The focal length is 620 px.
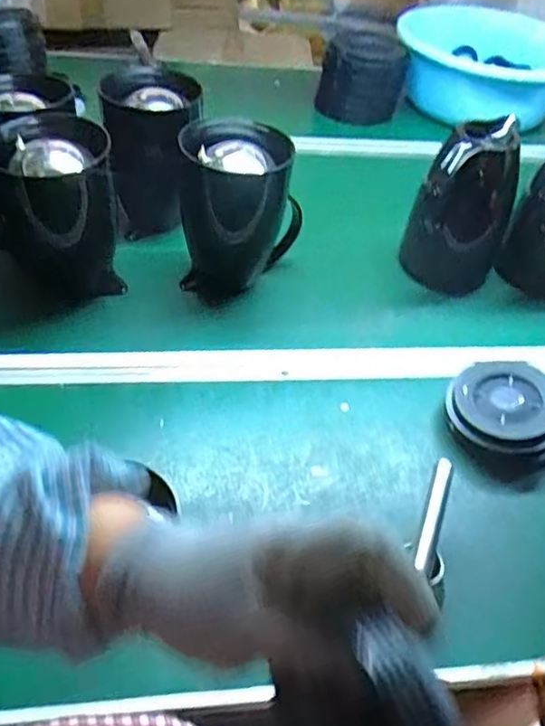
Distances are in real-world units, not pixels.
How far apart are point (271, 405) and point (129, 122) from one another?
1.372 ft

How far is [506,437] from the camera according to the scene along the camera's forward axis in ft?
2.129

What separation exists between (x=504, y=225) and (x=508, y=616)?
513 millimetres

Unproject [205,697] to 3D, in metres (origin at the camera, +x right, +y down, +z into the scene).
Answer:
(-0.051, 0.255, 0.471)

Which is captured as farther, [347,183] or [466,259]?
[347,183]

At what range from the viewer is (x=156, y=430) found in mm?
654

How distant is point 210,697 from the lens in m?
0.472

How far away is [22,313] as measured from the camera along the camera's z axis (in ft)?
2.918

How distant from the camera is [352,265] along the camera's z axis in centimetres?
86.0

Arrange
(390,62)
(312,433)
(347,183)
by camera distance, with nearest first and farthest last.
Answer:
1. (312,433)
2. (347,183)
3. (390,62)

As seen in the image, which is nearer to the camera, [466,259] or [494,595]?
[494,595]

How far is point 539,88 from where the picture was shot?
4.286 feet

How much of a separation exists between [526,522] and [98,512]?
478 mm

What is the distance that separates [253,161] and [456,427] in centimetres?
39.1

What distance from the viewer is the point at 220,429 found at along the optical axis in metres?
0.666

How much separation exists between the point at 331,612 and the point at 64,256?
67.5cm

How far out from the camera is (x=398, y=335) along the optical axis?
0.838 metres

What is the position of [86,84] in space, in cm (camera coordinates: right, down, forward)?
(-34.8, -52.2, 117.7)

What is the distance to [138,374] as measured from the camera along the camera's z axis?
2.270 ft

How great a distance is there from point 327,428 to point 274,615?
0.430 metres

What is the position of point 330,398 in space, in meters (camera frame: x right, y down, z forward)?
(0.066, 0.040, 0.703)

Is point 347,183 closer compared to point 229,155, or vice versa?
point 229,155

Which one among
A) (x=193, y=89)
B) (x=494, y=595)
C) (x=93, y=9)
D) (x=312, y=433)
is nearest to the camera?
(x=494, y=595)
